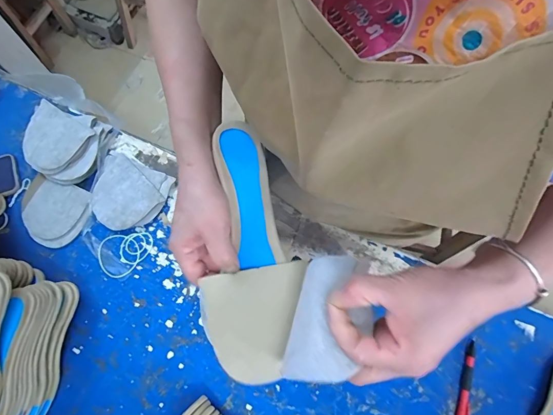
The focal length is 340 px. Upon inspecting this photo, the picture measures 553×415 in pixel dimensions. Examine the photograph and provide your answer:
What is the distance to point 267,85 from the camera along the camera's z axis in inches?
9.44

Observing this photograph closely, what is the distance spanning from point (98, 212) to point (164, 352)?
9.76 inches

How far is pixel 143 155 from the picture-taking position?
58.5 centimetres

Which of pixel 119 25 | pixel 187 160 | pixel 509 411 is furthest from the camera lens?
pixel 119 25

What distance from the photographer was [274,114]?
25.6 cm

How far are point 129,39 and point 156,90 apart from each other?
0.285 metres

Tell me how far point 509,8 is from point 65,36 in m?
1.819

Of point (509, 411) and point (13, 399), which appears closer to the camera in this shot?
point (13, 399)

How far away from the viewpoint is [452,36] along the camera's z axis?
0.558 feet

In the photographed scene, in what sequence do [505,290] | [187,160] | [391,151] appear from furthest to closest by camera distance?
[187,160], [505,290], [391,151]

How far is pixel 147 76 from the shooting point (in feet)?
4.849

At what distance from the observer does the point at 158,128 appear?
135.3cm

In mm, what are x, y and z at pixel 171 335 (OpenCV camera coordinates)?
(-157, 190, 486)

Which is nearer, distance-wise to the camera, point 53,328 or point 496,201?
point 496,201

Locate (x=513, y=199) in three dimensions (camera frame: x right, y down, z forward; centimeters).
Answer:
(12.1, -0.4, 18.5)

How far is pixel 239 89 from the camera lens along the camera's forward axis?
0.859ft

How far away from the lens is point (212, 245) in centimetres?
30.6

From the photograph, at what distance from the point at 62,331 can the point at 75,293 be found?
0.052 meters

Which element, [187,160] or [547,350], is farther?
[547,350]

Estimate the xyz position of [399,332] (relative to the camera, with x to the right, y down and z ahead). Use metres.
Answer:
(0.087, 0.090, 0.251)

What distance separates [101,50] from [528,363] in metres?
1.768

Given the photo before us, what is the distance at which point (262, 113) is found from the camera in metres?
0.264

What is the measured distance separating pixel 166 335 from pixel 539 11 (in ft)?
1.676
